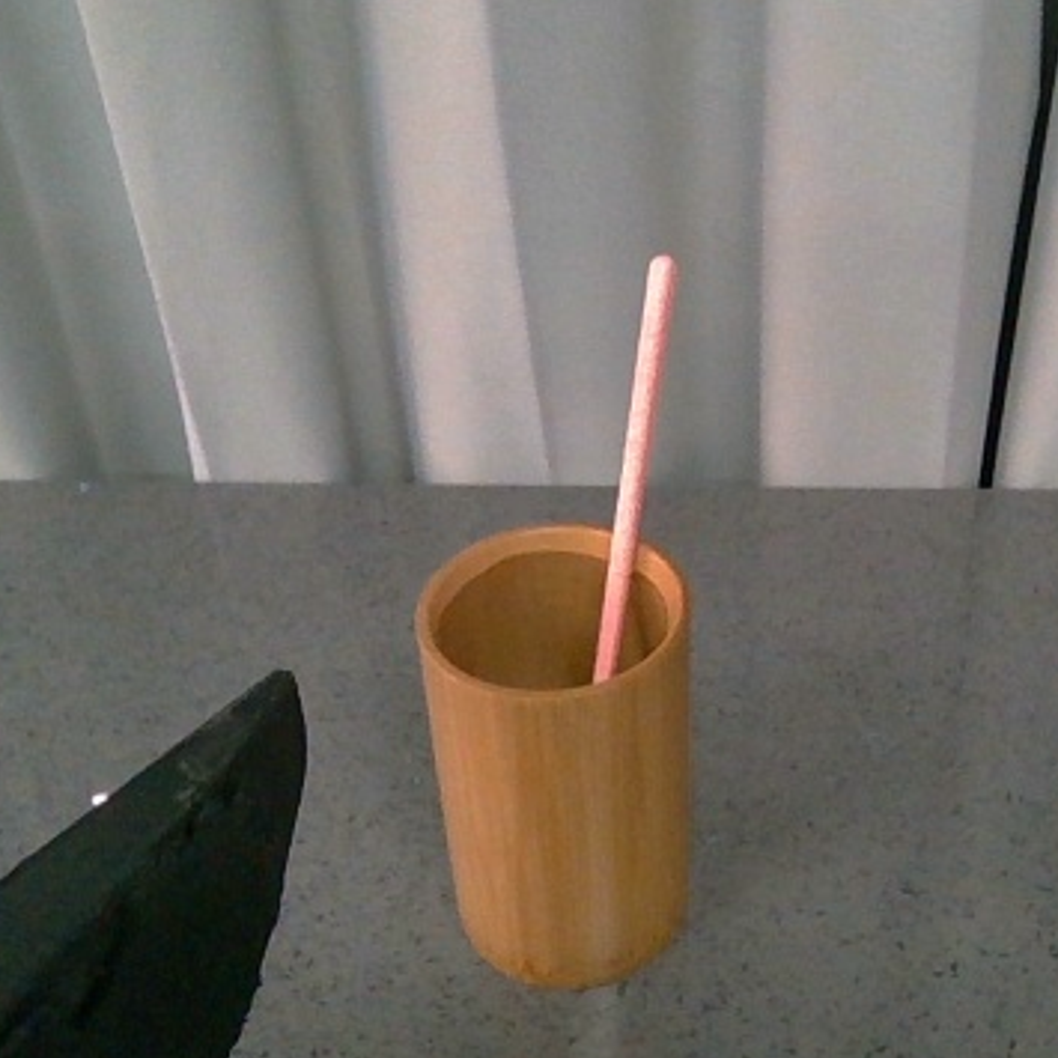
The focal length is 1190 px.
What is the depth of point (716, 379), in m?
0.66
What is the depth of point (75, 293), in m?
0.67
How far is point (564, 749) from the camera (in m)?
0.33
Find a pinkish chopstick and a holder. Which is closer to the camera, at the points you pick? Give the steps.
Pinkish chopstick: at (639, 454), depth ≈ 36.8 cm
Holder: at (555, 761), depth ≈ 32.9 cm
Depths: 32.9 < 36.8
Closer to the camera: holder
